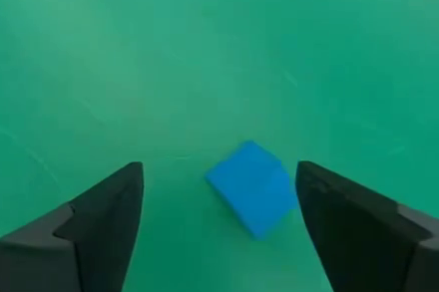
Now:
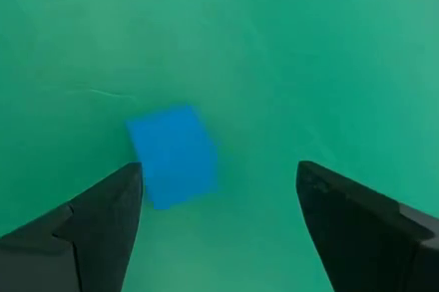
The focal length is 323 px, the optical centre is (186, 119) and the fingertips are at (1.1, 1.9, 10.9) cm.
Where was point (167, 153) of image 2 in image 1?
[248, 187]
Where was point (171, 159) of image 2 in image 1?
[253, 191]
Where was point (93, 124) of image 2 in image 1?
[180, 184]
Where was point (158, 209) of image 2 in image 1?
[254, 240]
